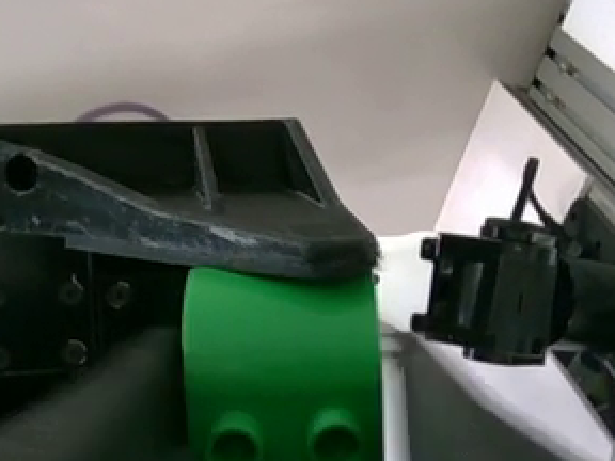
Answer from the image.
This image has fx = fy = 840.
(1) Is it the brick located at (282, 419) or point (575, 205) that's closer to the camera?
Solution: the brick located at (282, 419)
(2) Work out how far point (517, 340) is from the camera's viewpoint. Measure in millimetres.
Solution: around 494 millimetres
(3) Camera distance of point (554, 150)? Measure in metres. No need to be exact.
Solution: around 0.67 metres
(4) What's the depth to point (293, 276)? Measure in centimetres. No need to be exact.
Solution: around 14 centimetres
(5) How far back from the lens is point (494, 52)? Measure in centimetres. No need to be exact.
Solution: around 77 centimetres
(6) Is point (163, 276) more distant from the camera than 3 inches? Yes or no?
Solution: yes
